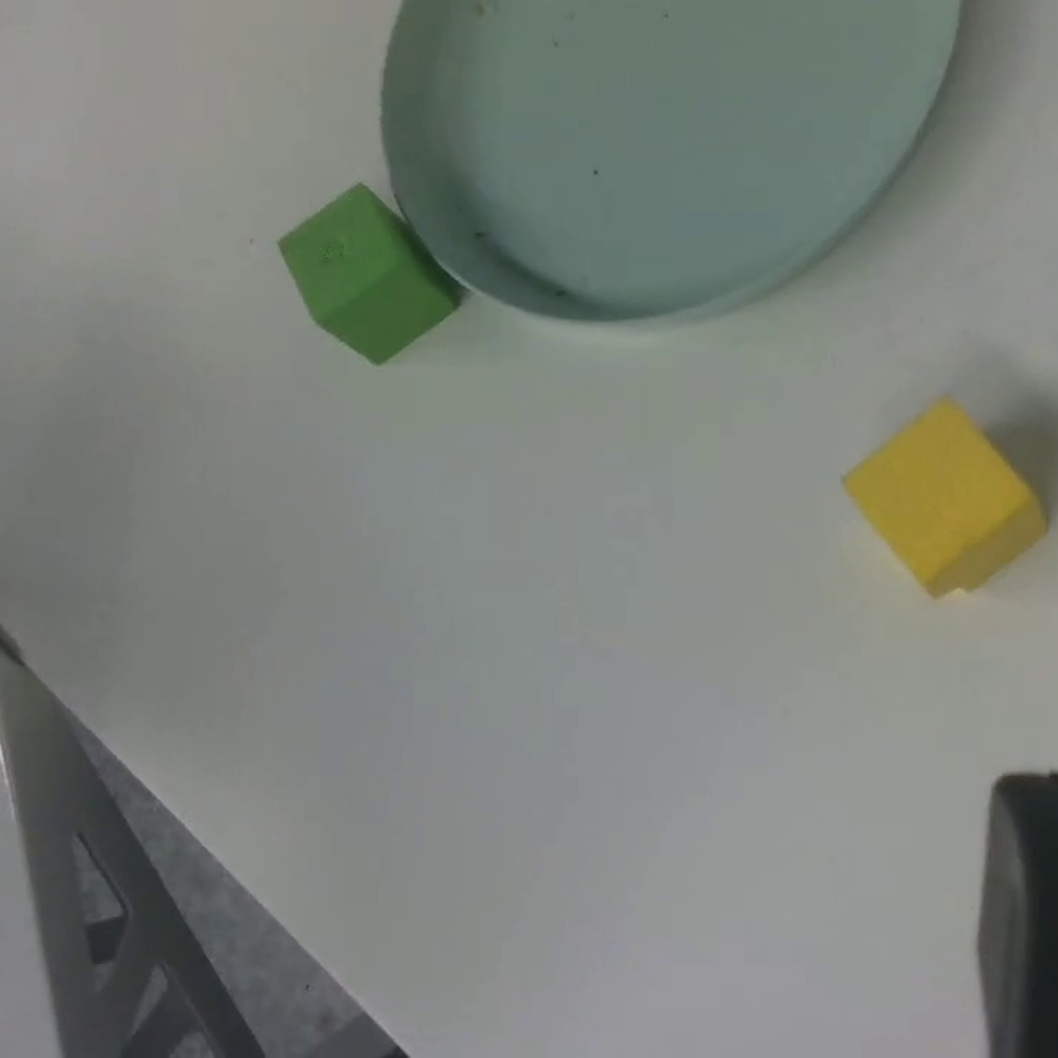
distance from camera to the green cube at (373, 284)?
approx. 40 cm
distance from camera to the yellow cube at (942, 497)?
approx. 32 cm
From this photo, how wide is the green cube at (373, 284)?
approx. 4 cm
What's the actual width across the yellow cube at (942, 497)?
approx. 3 cm
